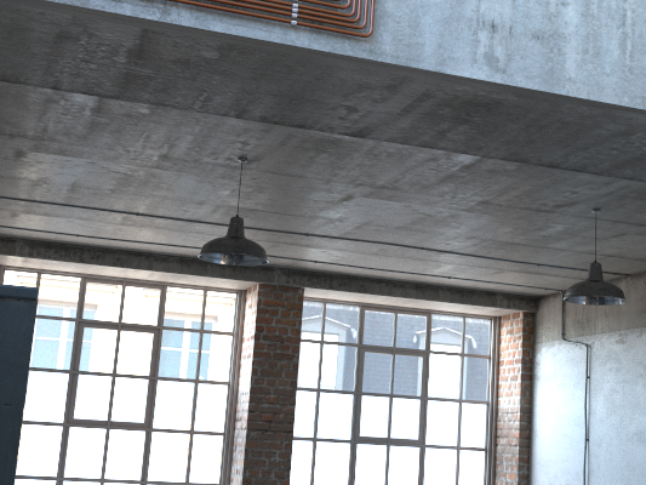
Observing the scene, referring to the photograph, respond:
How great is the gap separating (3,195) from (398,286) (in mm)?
5090

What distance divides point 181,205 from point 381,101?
5.02 m

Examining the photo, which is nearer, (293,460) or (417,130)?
(417,130)

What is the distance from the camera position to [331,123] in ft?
17.3

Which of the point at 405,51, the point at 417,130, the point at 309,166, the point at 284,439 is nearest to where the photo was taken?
the point at 405,51

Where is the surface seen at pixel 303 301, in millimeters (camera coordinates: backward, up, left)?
(-13634, -739, 238)

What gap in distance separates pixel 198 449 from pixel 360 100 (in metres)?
8.82

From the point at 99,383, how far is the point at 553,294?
219 inches

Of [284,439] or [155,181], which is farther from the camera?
[284,439]

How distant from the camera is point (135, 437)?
12.8 metres

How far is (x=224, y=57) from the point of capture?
448 centimetres

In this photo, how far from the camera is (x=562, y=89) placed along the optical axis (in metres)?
4.60

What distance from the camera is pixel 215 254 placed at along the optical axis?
7.94 metres

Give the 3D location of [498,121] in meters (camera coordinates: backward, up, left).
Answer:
(-5.04, 0.57, -0.83)

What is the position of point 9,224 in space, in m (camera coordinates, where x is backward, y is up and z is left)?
(-11.16, 0.18, 3.18)

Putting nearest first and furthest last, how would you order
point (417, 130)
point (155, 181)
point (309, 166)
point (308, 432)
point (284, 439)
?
point (417, 130)
point (309, 166)
point (155, 181)
point (284, 439)
point (308, 432)

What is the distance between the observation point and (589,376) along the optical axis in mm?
12125

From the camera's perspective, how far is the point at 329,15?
4310 millimetres

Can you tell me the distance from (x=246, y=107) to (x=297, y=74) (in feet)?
1.89

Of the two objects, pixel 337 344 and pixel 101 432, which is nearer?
pixel 101 432

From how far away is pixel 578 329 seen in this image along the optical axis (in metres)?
12.5

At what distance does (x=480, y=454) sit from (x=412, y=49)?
10.3m

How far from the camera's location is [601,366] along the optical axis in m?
11.9
